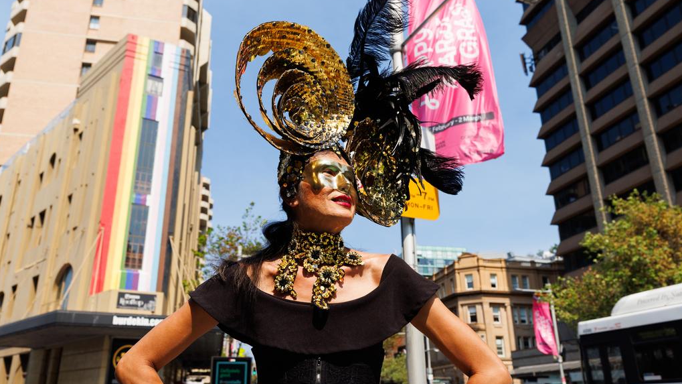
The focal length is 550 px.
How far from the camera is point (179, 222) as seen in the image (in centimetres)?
2236

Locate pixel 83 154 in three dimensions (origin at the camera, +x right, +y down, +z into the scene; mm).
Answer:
(-10576, -1538, 22713)

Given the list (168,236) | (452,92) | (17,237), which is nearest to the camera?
(452,92)

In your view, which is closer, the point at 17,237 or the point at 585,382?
the point at 585,382

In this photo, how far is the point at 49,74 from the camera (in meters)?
35.3

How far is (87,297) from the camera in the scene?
19.0 metres

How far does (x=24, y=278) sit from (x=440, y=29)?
76.0 feet

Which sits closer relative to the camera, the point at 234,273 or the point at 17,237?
the point at 234,273

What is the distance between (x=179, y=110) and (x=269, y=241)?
70.9 ft

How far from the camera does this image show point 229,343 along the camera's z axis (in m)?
28.0

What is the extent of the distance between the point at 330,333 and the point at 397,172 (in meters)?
0.92

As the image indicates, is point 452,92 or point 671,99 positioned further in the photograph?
point 671,99

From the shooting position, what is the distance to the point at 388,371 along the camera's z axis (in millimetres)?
58986

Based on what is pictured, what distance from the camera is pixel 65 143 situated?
24.6 metres

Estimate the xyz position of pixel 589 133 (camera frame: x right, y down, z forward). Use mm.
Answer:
(18912, -4478, 41566)

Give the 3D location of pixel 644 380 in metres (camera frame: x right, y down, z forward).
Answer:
(6.63, 4.11, 11.83)

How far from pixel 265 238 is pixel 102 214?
763 inches

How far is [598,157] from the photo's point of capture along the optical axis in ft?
134

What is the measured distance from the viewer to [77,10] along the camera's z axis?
3632 cm

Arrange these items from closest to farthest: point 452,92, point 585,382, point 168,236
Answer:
point 452,92, point 585,382, point 168,236

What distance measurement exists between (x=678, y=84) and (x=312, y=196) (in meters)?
39.2

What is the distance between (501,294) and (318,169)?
5735cm

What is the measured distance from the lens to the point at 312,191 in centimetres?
232
